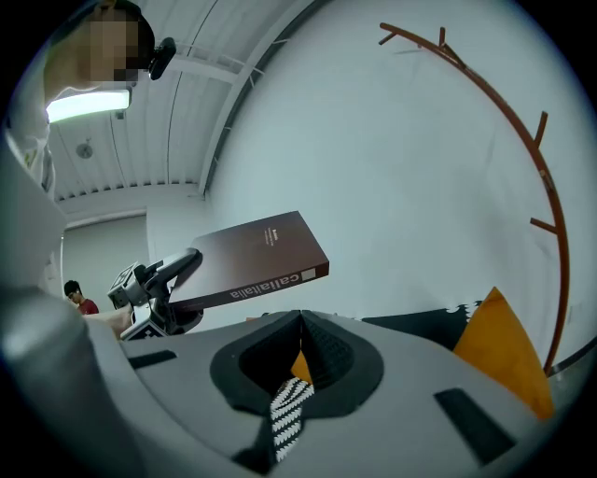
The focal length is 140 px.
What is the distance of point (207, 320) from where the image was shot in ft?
5.165

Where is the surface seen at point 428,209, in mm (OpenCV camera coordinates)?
(435, -103, 368)

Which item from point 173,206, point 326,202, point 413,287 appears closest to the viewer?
point 413,287

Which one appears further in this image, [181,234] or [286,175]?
[181,234]

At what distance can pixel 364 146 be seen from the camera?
483 mm

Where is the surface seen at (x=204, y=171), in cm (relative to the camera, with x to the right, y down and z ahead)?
(-133.0, -97.7, 166.1)

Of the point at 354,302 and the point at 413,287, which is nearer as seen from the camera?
the point at 413,287

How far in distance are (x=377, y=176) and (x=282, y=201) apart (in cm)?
59.3

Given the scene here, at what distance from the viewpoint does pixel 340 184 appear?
0.598 meters

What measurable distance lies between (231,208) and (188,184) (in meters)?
1.326

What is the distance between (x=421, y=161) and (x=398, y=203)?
0.167 m

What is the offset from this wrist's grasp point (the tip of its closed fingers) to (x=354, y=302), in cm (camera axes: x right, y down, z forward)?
(28.1, 24.8, 52.4)

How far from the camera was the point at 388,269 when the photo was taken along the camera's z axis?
0.508 meters

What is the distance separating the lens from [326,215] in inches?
26.86

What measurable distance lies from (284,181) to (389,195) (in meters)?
0.614

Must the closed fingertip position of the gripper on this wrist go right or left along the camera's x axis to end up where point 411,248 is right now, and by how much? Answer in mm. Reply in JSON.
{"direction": "right", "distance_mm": 422}

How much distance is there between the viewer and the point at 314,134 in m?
0.638

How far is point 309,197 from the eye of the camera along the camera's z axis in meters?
0.742

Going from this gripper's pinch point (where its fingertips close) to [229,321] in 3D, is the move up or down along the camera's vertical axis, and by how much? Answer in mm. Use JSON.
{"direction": "down", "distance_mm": 1114}

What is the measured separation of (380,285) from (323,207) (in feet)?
1.464

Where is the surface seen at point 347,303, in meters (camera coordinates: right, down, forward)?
(0.247, 0.323, 0.662)

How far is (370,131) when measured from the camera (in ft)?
1.466

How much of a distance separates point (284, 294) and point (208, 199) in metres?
2.030

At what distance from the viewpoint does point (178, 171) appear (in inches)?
63.77

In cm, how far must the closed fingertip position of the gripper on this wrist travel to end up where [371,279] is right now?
57.2

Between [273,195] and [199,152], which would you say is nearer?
[273,195]

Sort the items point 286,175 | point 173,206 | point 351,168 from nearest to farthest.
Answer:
point 351,168 → point 286,175 → point 173,206
